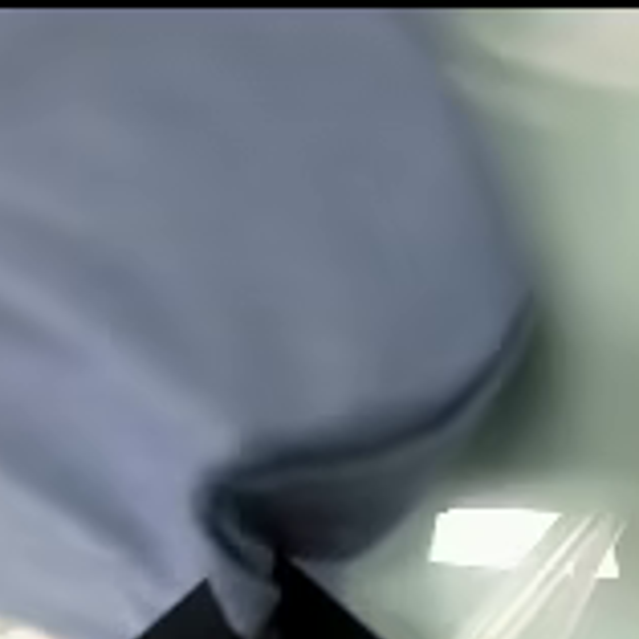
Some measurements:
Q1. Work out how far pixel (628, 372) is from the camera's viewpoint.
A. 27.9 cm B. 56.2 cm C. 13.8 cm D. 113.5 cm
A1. C

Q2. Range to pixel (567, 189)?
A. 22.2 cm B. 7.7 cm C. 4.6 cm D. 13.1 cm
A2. D

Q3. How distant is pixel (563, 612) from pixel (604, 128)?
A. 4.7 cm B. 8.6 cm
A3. B

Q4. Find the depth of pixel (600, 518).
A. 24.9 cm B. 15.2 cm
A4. B

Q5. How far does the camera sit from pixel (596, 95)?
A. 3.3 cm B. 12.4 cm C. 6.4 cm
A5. B

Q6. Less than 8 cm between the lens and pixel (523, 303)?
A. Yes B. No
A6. B

